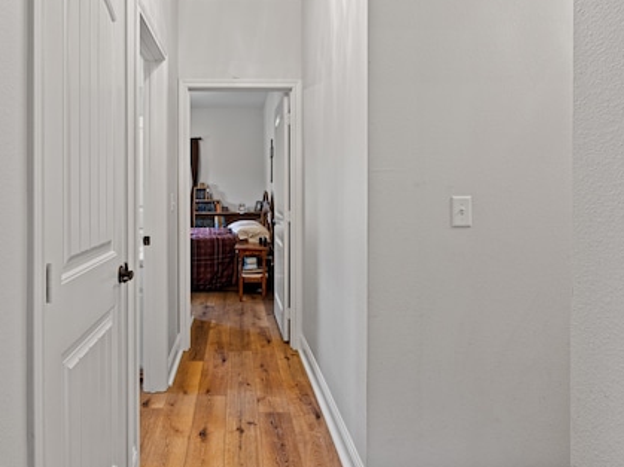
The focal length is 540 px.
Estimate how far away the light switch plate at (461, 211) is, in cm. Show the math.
Edges: (461, 195), (461, 227)
True span ≈ 11.5 cm
Span in pixels = 227 - 195 = 32 px
Depth = focal length * true span / span in pixels = 540 * 11.5 / 32 = 194.1 cm
